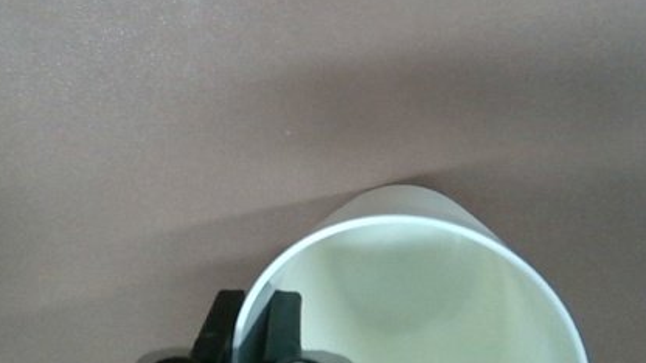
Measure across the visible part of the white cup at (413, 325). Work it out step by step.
Actual span ≈ 7.9 cm
Edge pixels: (236, 328), (573, 324)
Apparent span = √((573 − 236)² + (328 − 324)²) = 337 px
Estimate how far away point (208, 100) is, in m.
0.210
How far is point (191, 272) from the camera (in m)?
0.216
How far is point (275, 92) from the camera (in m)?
0.209
